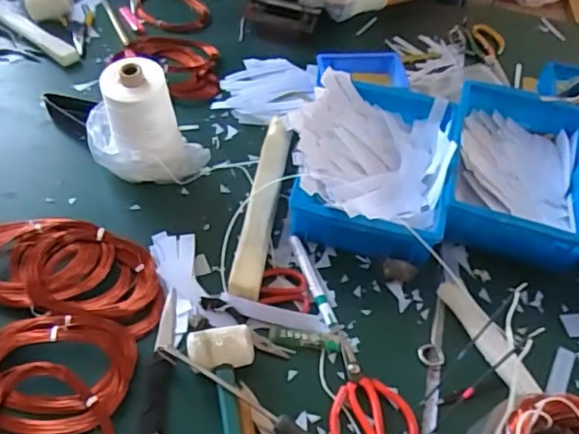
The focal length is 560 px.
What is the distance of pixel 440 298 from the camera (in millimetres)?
730

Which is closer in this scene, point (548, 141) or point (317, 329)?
point (317, 329)

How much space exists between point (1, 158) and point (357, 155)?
51.3cm

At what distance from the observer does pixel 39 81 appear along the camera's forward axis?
900 mm

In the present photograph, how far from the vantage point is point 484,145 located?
32.80 inches

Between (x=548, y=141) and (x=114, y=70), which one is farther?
(x=548, y=141)

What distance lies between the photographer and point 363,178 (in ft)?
2.487

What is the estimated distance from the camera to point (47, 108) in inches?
33.98

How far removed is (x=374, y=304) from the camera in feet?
2.405

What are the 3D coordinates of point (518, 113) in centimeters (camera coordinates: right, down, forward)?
(36.0, -16.3, 89.4)

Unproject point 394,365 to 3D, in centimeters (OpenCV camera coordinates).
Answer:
(12.7, 18.0, 68.3)

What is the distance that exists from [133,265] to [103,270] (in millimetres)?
37

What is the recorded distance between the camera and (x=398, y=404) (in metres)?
0.645

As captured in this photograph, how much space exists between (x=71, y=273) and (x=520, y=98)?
2.306 feet

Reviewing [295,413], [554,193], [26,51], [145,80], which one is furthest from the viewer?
[26,51]

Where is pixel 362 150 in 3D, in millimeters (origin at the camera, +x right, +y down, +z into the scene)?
(102, -93, 792)

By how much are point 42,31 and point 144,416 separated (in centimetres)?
68.4

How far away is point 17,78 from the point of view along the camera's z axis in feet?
2.968

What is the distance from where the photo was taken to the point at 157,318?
0.677 metres

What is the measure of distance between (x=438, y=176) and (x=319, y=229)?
0.179m

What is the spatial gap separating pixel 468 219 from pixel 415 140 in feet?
0.550

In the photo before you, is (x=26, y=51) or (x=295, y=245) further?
(x=26, y=51)

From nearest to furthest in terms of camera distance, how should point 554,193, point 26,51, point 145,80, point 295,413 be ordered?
point 295,413, point 145,80, point 554,193, point 26,51
